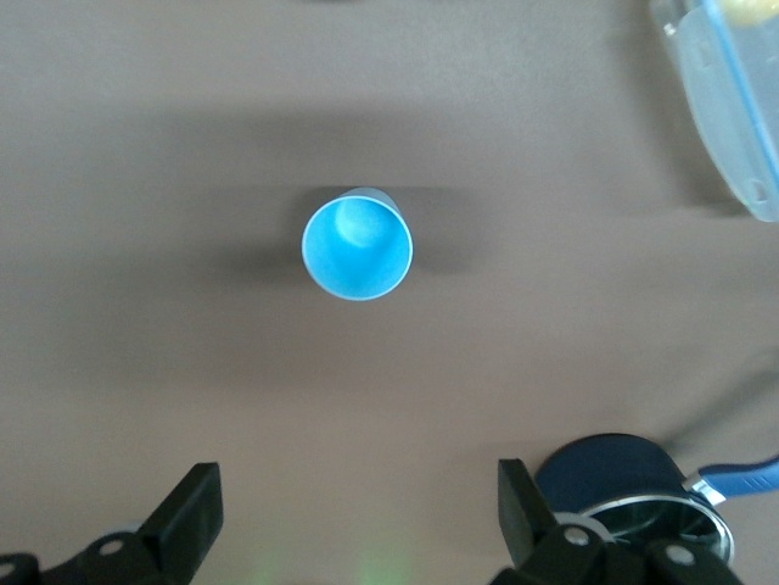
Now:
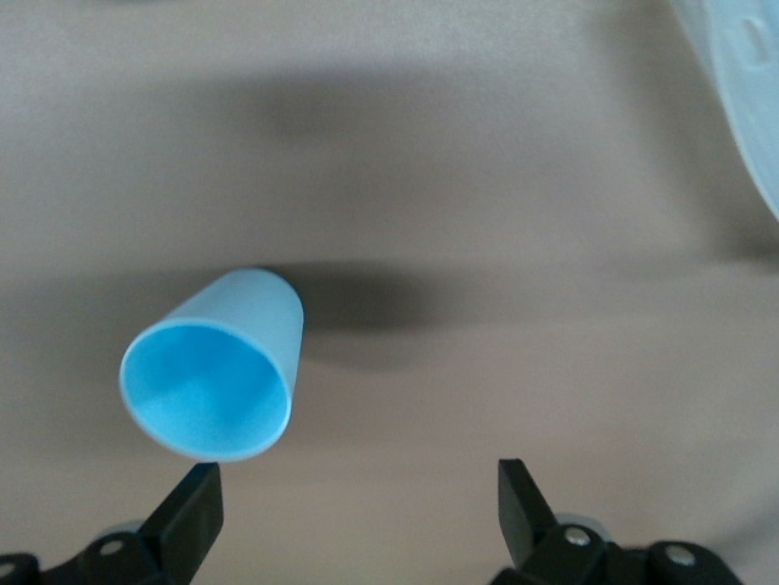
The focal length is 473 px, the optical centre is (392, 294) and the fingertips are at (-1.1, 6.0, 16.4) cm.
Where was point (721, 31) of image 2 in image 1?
[685, 48]
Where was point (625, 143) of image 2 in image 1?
[626, 118]
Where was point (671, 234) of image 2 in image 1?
[653, 184]
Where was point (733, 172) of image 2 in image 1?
[695, 143]
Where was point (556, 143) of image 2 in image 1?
[582, 115]
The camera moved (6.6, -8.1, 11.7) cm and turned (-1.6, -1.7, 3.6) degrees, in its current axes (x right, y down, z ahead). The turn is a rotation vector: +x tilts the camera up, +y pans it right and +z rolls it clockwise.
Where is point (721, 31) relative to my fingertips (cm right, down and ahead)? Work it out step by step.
Same point in image 1: (685, 48)
Lens distortion: small, but the point shifts too little to triangulate reliably
Depth ≈ 16.5 cm
Right of the camera ≈ 11.6 cm
Down from the camera ≈ -9.3 cm
From the fingertips = (right, down, depth) - fingertips = (11.6, -9.3, 16.5) - (-1.1, 6.0, 16.4) = (12.7, -15.3, 0.1) cm
If I closed now, would that point be between the fingertips? no
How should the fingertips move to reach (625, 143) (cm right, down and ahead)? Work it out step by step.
Same point in image 1: (626, 118)
Lens distortion: small
Corrected for the turn = (626, 118) rotated by (1.6, 1.7, -3.6) degrees = (634, 85)
Disparity in y = 85 - 143 = -58 px
Pixels from centre = 85 - 294 = -209 px
Depth = (focal length * move down - pixels from centre * move ahead) / disparity = (473 * (-8.1) - (-209) * 11.7) / (-58) = (-3831.3 - (-2445.3)) / (-58) = -1386 / (-58) = 23.9 cm
Right of the camera = (x - centre x) * depth / focal length = (625 - 392) * 23.9 / 473 = 11.8 cm
Down from the camera = (y - centre y) * depth / focal length = (143 - 294) * 23.9 / 473 = -7.6 cm
From the fingertips = (right, down, depth) - fingertips = (11.8, -7.6, 23.9) - (-1.1, 6.0, 16.4) = (12.9, -13.6, 7.5) cm
If I closed now, would that point be between the fingertips? no
